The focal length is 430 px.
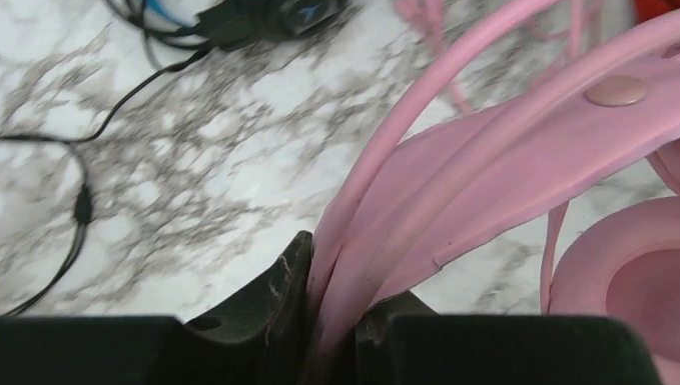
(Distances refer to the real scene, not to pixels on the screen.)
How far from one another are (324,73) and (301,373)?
0.332 meters

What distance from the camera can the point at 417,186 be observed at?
0.101m

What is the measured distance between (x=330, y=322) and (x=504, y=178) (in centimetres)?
4.6

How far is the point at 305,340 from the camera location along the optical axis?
4.02 inches

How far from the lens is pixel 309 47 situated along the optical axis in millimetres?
392

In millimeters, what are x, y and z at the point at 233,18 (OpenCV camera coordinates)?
(-81, -133, 330)

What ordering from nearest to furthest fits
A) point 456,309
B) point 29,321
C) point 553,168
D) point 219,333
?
point 29,321 → point 219,333 → point 553,168 → point 456,309

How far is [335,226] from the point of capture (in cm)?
10.1

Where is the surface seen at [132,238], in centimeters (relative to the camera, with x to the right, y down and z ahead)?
(-18.9, 4.2, 40.0)

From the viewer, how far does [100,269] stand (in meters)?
0.402

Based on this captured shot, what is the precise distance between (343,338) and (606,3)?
0.422 m

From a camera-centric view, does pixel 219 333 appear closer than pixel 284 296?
Yes

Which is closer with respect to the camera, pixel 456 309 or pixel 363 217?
pixel 363 217

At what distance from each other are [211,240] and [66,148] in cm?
15.9

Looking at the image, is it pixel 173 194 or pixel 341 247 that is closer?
pixel 341 247

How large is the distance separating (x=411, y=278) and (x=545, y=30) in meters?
0.377

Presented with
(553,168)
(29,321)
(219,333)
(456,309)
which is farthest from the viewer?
(456,309)

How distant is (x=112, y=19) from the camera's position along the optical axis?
15.75 inches

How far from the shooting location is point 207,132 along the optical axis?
397mm

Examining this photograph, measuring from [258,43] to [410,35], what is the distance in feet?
0.451

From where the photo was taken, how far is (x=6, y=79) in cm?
40.6

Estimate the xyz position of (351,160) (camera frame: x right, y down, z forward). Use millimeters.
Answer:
(10, -29, 390)

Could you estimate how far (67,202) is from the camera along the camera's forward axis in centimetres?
40.3
